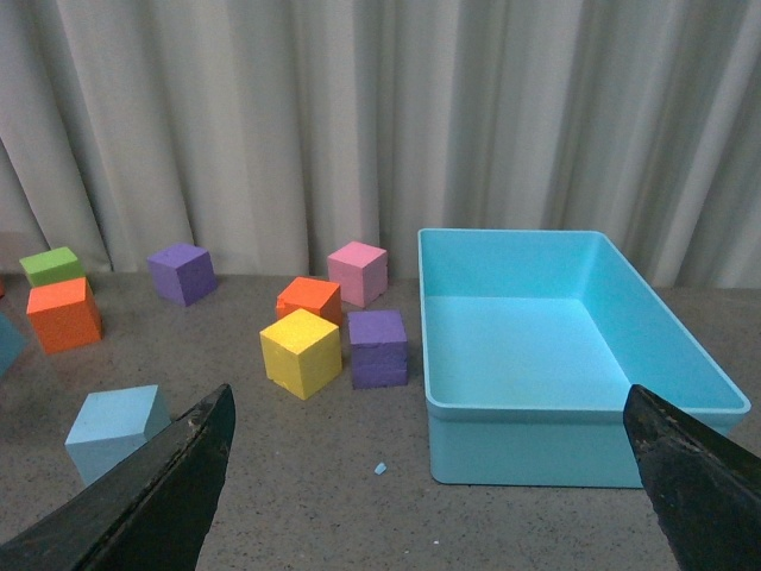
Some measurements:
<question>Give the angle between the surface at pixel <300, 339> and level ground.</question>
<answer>3 deg</answer>
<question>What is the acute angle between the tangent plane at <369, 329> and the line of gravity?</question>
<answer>88 deg</answer>
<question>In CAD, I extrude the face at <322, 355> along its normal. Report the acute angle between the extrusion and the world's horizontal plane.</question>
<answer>1 deg</answer>
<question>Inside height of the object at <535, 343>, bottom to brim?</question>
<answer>9.8 cm</answer>
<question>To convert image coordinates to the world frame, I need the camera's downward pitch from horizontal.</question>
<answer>29 deg</answer>
